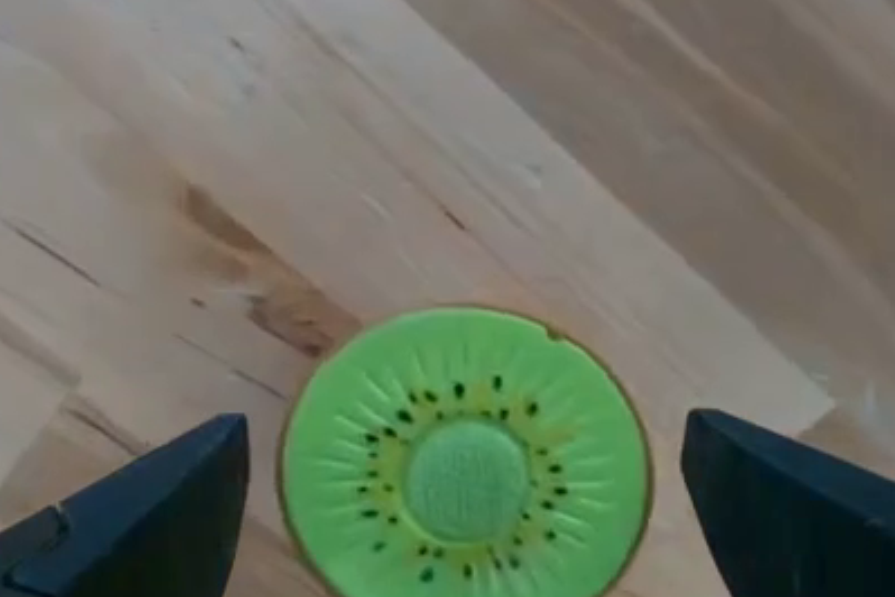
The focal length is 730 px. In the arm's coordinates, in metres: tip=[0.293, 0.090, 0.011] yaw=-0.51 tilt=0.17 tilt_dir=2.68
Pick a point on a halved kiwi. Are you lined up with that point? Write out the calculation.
Halved kiwi: at (463, 476)
Where the gripper would land: (481, 434)
Error right in the picture ≈ -0.001 m
Error up in the picture ≈ 0.000 m
Picture right, in the arm's axes = (cos(yaw), sin(yaw)) = (cos(-0.51), sin(-0.51)) = (0.873, -0.488)
Picture up, in the arm's axes = (-sin(yaw), cos(yaw)) = (0.488, 0.873)
Move = error right × picture right + error up × picture up = -0.001 × (0.873, -0.488) + 0.000 × (0.488, 0.873) = (-0.001, 0.000) m
Goal = tip + move = (0.293, 0.090) + (-0.001, 0.000) = (0.292, 0.090) m
Length of the move = √((-0.001)² + 0.000²) = 0.001 m
Lined up (within 0.02 m)? 0.001 < 0.02, so yes
